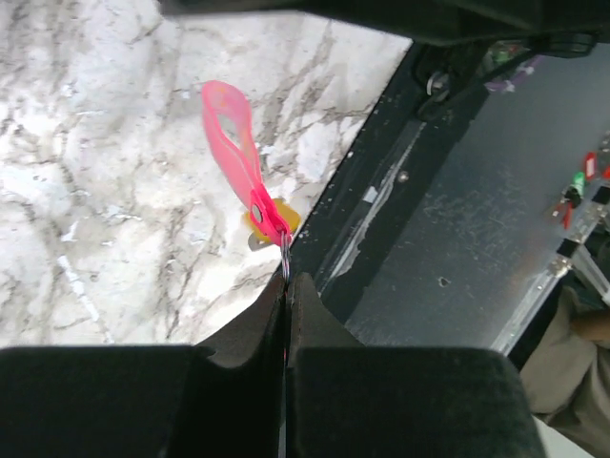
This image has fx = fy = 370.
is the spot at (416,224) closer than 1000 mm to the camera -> Yes.
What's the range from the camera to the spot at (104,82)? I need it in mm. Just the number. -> 244
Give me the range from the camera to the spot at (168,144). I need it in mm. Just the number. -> 278
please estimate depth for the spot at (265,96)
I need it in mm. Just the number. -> 301
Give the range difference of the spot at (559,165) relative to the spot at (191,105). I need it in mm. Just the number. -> 283
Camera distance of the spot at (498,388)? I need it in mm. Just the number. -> 31
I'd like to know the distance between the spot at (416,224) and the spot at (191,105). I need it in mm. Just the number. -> 289
